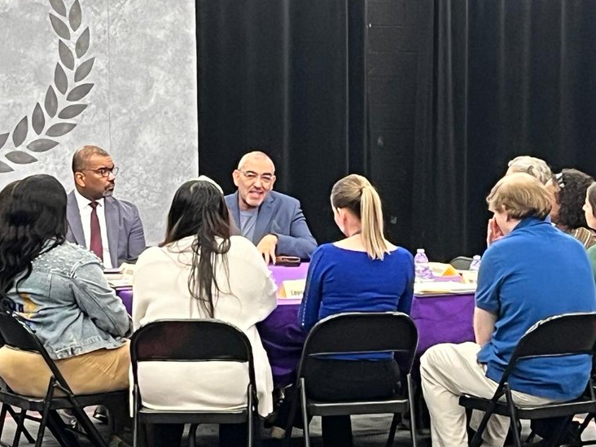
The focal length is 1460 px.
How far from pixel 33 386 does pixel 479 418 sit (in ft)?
5.43

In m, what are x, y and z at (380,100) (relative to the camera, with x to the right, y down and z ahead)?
(0.64, -0.96, 11.32)

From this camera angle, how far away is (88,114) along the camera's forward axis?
31.6 feet

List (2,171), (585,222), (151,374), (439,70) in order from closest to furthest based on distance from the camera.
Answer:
(151,374), (585,222), (2,171), (439,70)

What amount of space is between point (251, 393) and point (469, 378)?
76cm

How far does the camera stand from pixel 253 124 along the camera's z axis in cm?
1070

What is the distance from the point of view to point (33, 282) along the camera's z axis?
5.14 metres

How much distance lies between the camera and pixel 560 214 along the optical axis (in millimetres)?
6016

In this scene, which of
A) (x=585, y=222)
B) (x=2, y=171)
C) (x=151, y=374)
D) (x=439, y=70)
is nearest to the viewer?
(x=151, y=374)

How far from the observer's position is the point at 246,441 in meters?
5.28

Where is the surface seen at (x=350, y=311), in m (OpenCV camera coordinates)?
(0.18, 0.30, 4.95)

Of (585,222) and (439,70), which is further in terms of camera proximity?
(439,70)

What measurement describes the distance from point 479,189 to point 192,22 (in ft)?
9.30

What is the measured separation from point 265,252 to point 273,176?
0.62 m

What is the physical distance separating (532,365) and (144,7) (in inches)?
219

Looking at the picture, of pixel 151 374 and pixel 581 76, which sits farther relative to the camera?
pixel 581 76

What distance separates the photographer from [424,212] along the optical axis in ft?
36.6

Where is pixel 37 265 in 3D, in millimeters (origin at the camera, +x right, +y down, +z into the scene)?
(-912, 149, 5163)

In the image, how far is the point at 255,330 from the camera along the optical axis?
198 inches

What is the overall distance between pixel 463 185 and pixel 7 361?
21.6 feet

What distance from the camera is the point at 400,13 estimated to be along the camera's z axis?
1130 cm

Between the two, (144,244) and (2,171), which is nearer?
(144,244)

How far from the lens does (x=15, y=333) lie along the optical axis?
16.6ft
